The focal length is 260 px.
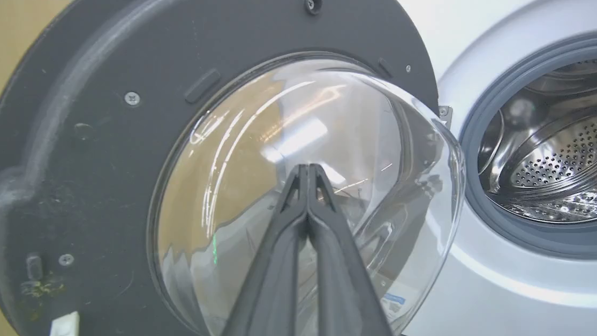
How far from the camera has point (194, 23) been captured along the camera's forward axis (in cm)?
15.0

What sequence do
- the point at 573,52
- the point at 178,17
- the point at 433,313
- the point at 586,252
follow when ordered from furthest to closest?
1. the point at 433,313
2. the point at 586,252
3. the point at 573,52
4. the point at 178,17

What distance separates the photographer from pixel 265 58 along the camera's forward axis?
17.9 centimetres

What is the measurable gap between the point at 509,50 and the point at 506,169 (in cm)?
50.2

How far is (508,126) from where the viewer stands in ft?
2.154

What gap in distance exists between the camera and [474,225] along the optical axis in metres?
0.439

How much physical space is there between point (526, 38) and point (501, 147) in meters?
0.463

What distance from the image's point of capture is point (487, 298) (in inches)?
17.98

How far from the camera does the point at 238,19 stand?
16.3 centimetres

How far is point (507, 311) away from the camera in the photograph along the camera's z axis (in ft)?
1.464

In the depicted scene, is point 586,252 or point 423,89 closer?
point 423,89

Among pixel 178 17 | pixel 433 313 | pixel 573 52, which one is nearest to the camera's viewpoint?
pixel 178 17

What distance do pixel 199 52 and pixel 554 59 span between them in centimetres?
43.2

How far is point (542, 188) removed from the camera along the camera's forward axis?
0.657 metres

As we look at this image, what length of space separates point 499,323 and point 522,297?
7.8 centimetres

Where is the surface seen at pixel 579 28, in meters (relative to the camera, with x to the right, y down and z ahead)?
(0.357, -0.177, 0.284)

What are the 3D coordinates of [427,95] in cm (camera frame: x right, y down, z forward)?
(16.1, -9.1, 31.3)

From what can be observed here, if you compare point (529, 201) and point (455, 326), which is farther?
point (529, 201)

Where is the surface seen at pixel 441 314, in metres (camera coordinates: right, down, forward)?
(0.291, 0.299, 0.520)

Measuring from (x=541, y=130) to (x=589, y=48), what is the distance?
436 millimetres

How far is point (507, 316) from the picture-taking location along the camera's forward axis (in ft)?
1.477

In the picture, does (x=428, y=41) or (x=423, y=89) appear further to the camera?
(x=428, y=41)

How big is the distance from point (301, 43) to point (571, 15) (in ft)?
1.209
